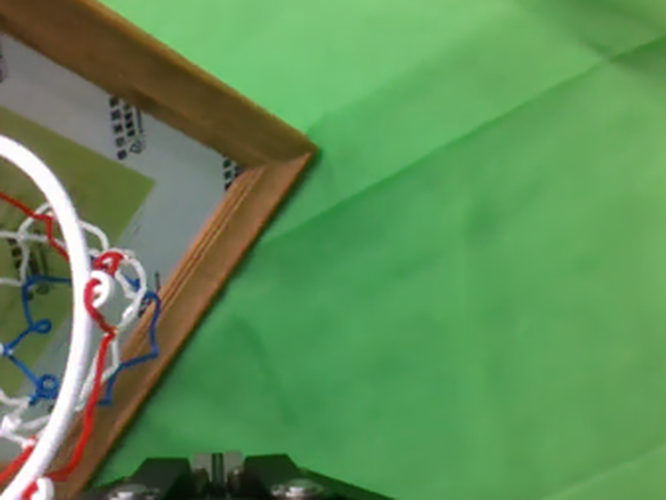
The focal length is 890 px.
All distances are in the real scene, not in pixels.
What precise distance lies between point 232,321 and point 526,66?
0.205 metres

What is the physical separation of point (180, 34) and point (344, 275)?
0.165m

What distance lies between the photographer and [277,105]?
1.599 ft

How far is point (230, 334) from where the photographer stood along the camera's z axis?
494mm

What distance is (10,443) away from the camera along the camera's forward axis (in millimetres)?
468

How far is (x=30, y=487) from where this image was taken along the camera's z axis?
0.884ft

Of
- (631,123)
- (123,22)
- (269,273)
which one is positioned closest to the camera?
(123,22)

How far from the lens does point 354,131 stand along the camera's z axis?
48.0cm

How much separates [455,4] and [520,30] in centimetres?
3.6

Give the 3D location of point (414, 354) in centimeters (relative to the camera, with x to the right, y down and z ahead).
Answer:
(4.2, 5.5, 47.7)

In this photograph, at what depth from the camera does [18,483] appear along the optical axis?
268 millimetres

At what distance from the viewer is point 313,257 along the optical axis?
486 mm

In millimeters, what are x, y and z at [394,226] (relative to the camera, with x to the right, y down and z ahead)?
(32, -13, 478)

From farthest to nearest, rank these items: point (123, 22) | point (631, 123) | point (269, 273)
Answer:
point (269, 273), point (631, 123), point (123, 22)

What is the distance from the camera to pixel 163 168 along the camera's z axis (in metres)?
0.430

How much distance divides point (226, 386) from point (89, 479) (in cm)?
9.5

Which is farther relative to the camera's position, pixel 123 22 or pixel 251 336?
pixel 251 336

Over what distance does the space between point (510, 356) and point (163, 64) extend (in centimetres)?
22.9

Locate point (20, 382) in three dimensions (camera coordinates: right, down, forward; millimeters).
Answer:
(-156, 67, 435)

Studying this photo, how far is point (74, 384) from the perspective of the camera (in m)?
0.268

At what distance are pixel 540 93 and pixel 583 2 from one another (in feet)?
0.159

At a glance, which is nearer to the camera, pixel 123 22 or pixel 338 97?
pixel 123 22
